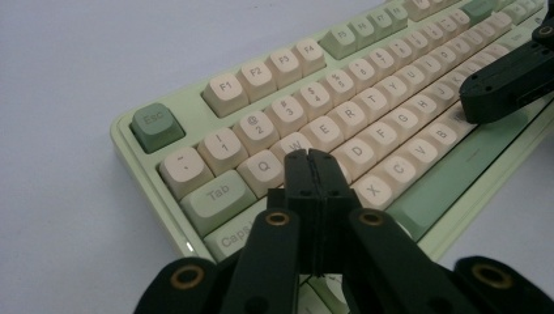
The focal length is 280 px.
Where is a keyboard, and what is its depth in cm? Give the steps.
Location: (349, 94)
Edges: (111, 133), (545, 127)
Apparent size = sqrt((545 - 111)^2 + (133 - 127)^2) = 434 px
Actual size ≈ 24.2 cm
Depth = focal length * actual size / apparent size = 280 * 24.2 / 434 = 15.6 cm
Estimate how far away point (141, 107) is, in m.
0.126
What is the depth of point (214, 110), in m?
0.144
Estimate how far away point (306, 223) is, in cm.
7.6
